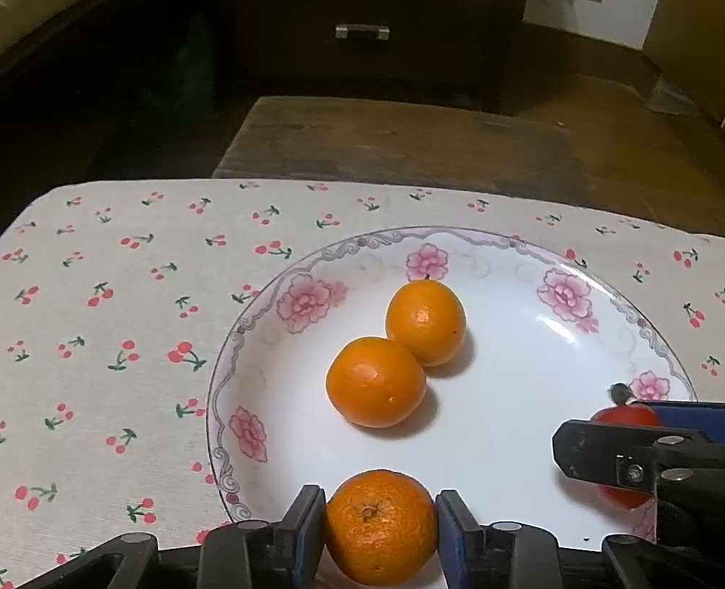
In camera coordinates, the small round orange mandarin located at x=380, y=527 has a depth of 129 millimeters.
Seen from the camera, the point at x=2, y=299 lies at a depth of 252 millimeters.
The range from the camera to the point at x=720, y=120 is 913 millimeters.
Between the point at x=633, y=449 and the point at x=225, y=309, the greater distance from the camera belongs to the point at x=225, y=309.
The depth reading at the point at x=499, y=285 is 247 millimeters.
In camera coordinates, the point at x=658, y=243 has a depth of 295 millimeters.
